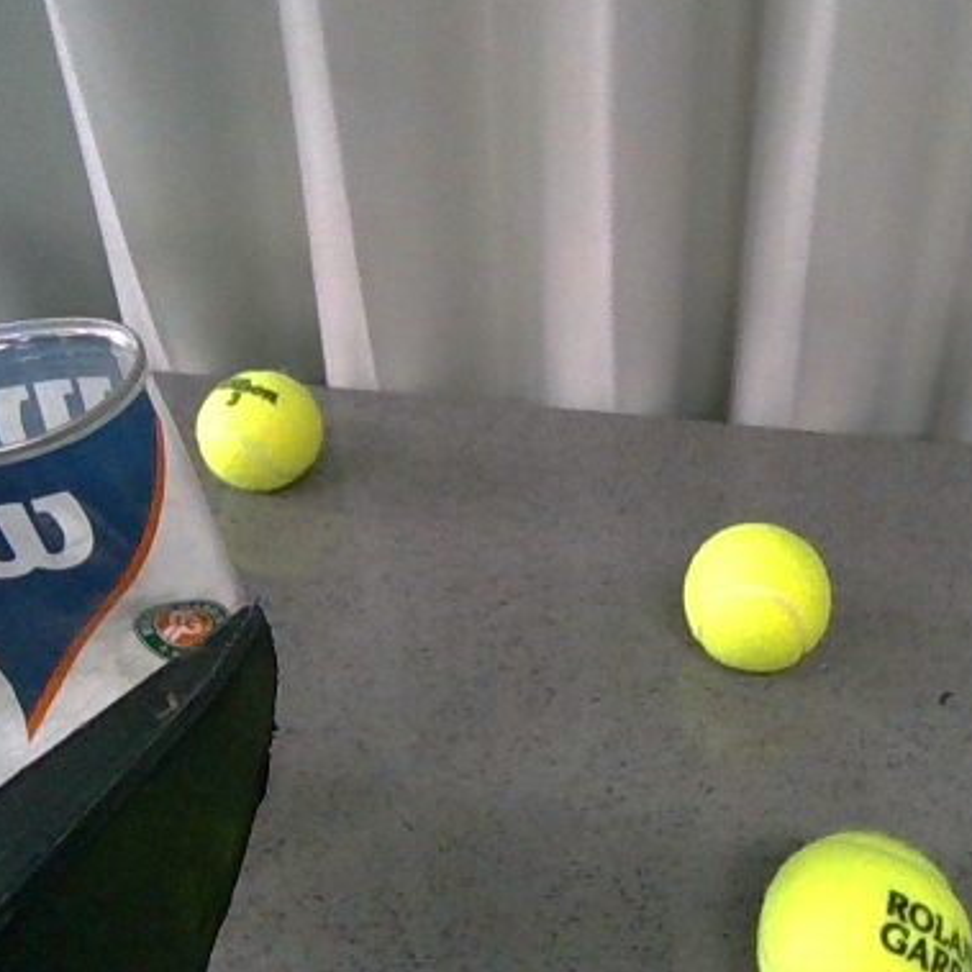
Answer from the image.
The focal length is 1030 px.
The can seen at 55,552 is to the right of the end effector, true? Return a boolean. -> False
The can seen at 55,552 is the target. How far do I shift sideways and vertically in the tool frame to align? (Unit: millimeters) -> Left by 157 millimeters, down by 102 millimeters.
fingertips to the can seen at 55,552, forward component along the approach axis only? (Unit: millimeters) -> Approx. 144 millimeters.
